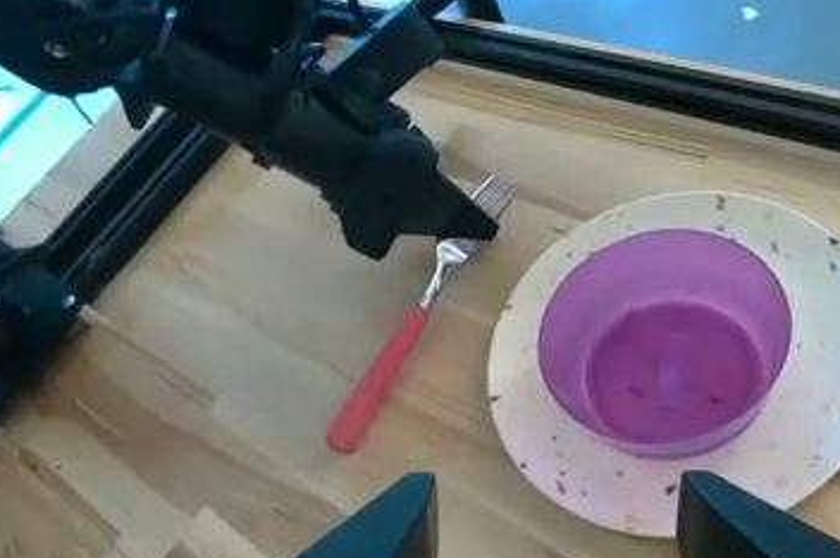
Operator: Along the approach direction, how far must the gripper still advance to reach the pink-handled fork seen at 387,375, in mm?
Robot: Approximately 358 millimeters.
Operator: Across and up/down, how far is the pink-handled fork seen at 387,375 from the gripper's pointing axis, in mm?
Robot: Left by 75 millimeters / down by 116 millimeters.
